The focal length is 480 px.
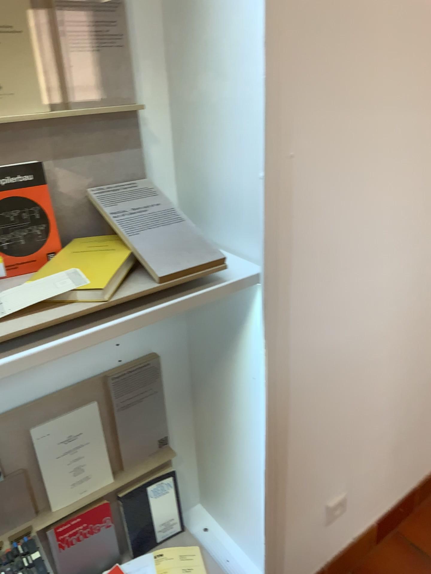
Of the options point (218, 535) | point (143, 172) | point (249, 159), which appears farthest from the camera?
point (218, 535)

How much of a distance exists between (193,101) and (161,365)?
2.31 ft

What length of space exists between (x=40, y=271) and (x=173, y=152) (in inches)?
17.1

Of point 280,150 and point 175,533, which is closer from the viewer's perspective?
point 280,150

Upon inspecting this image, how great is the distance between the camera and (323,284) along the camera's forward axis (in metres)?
1.03

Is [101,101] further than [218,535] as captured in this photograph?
No

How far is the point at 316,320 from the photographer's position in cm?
106

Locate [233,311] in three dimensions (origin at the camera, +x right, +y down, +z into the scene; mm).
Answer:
(45, 74, 1136)

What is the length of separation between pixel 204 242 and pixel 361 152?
38 centimetres

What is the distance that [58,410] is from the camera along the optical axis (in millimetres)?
1168

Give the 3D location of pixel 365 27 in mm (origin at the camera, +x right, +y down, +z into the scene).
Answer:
(290, -486, 914)

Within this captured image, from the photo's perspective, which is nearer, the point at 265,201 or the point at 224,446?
the point at 265,201

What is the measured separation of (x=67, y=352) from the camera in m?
0.77

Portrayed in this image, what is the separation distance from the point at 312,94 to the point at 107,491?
111cm

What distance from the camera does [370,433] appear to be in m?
1.40

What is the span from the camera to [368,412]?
1350 millimetres

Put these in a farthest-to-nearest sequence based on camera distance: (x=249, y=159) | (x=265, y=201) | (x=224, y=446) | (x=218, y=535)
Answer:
(x=218, y=535) → (x=224, y=446) → (x=249, y=159) → (x=265, y=201)

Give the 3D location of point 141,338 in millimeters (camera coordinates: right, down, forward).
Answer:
(-193, 152, 1257)

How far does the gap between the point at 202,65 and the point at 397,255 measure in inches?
24.7

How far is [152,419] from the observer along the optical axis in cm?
137

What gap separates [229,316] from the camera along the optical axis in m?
1.16

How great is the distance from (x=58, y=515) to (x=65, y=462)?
0.14 meters

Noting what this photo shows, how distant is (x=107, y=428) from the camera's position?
1282 millimetres
